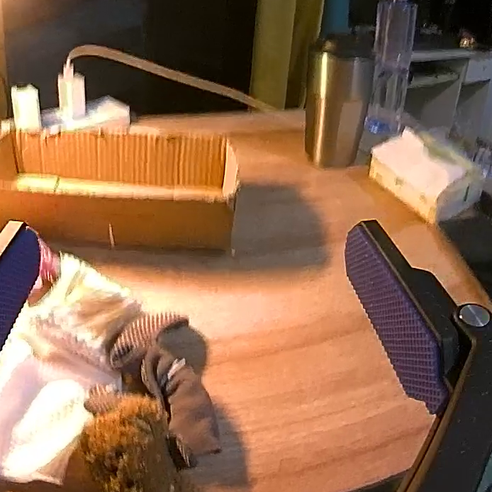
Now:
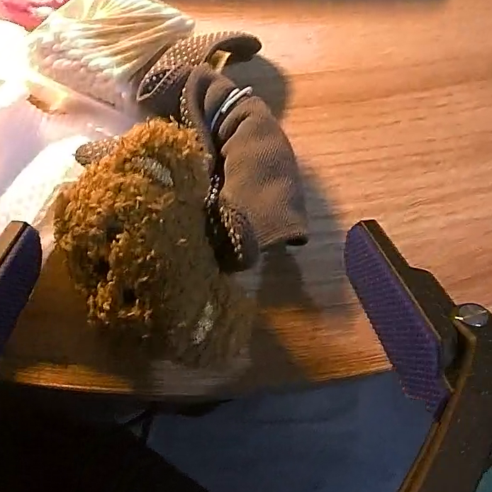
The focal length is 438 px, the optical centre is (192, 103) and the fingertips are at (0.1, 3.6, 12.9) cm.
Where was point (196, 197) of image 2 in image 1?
[163, 436]
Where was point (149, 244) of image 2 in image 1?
[141, 459]
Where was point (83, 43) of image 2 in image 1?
[71, 323]
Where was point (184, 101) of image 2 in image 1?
[144, 369]
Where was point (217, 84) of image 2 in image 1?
[164, 359]
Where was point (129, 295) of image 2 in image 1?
[130, 483]
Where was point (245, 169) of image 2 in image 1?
[184, 413]
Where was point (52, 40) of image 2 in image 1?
[47, 317]
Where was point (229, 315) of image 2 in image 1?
[183, 490]
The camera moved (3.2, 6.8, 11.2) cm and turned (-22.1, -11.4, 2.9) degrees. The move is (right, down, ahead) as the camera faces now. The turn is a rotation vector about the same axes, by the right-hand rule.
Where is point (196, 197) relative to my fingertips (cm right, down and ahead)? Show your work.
Match in image 1: (163, 436)
Lens distortion: too large to triangulate
Depth ≈ 12.0 cm
Right of the camera = (x - centre x) * depth / focal length = (196 - 192) * 12.0 / 438 = 0.1 cm
Down from the camera = (y - centre y) * depth / focal length = (197 - 103) * 12.0 / 438 = 2.6 cm
Offset = (right, down, depth) - fingertips = (0.1, 2.6, 12.0) - (0.1, 3.6, 12.9) = (0.0, -1.0, -0.9) cm
Between the fingers? maybe
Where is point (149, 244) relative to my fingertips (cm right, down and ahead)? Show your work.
Match in image 1: (141, 459)
Lens distortion: too large to triangulate
Depth ≈ 11.2 cm
Right of the camera ≈ -1.1 cm
Down from the camera ≈ 3.8 cm
Offset = (right, down, depth) - fingertips = (-1.1, 3.8, 11.2) - (0.1, 3.6, 12.9) = (-1.2, 0.2, -1.7) cm
Between the fingers? yes
